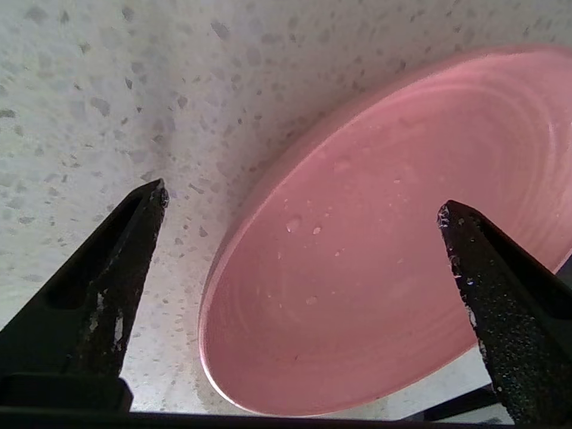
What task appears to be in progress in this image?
The gripper appears to be positioned over a pink dish, possibly in order to pick it up.
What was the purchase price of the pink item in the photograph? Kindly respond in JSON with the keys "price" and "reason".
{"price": null, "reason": "The purchase price cannot be determined from the photograph."}
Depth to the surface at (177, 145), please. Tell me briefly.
12.2 centimetres from the camera.
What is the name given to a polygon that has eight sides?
A polygon with eight sides is called an octagon.
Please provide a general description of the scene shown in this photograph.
A shallow pink dish with a few droplets on its surface rests on a pale, speckled countertop. Two dark gripper fingers with a glossy, uneven surface extend into the view from the left and right edges.
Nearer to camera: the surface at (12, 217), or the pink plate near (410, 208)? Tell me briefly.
I'd say the surface at (12, 217).
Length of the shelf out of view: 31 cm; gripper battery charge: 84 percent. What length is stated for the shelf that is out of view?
31 cm
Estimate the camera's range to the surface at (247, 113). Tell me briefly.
Depth: 12.5 centimetres.
